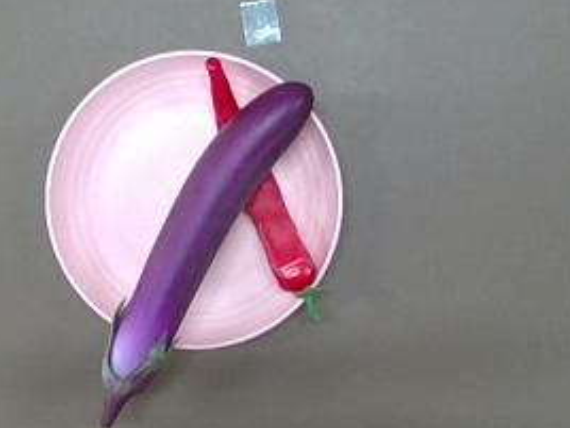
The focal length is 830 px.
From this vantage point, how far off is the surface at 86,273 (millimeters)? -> 551 mm
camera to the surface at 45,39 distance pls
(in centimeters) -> 56.2 cm
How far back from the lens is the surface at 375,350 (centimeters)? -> 57.4 cm
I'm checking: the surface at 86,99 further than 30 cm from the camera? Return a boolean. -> true
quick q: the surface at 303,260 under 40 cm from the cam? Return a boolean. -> false
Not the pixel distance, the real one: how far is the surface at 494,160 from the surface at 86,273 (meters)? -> 0.287 m
